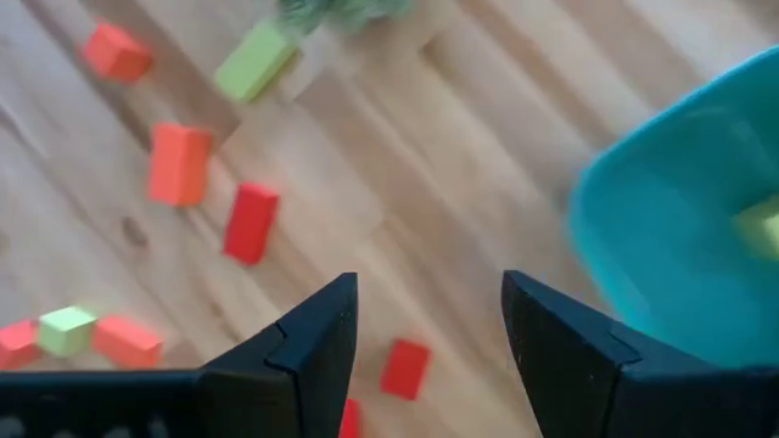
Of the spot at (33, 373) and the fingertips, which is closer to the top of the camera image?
the fingertips

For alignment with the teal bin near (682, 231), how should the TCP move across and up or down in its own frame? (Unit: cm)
17.9cm to the right; 4.4cm down

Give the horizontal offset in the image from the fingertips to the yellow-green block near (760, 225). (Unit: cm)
20.6cm to the right

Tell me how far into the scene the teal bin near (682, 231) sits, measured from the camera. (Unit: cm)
26.2cm

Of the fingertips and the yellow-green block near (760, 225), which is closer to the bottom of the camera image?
the fingertips

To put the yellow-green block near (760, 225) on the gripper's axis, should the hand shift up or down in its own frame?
down

